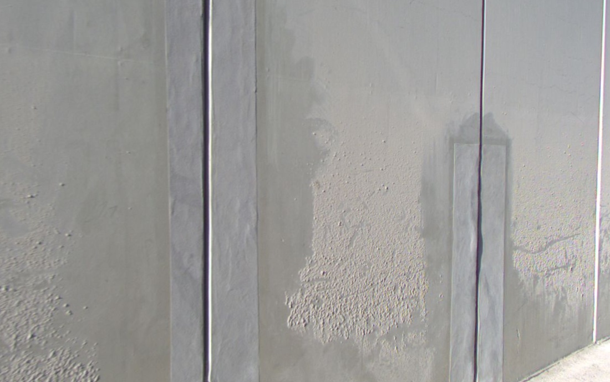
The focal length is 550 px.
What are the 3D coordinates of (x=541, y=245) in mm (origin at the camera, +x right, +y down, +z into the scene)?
(1696, 375, 4063)

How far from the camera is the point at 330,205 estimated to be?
2531 mm

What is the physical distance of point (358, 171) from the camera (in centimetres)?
266

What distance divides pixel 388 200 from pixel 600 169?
2.88m

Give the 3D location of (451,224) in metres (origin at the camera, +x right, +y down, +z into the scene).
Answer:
(0.84, 0.18, 3.24)

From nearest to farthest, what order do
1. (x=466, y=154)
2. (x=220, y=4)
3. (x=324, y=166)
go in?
(x=220, y=4), (x=324, y=166), (x=466, y=154)

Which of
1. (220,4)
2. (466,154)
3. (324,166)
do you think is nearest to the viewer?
(220,4)

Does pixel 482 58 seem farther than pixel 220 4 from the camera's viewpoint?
Yes

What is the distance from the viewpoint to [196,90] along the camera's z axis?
1.95 meters

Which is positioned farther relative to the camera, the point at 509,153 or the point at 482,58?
the point at 509,153

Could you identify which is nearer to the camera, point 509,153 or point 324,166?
point 324,166

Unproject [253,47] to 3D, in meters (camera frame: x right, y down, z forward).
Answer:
(-0.20, -0.55, 2.16)

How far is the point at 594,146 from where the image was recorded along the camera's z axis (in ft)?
15.5

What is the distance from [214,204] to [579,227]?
3.56m

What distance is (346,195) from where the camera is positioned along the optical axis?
2606 mm

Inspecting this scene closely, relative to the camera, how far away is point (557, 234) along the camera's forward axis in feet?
14.0

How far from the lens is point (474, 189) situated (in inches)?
133

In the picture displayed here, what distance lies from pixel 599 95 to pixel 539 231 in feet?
4.88

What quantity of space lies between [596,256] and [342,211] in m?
3.25

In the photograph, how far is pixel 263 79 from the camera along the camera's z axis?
2.18 metres

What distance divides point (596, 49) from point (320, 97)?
10.7 feet

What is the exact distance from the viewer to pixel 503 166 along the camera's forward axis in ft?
11.9

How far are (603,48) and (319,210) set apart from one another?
3.55 metres
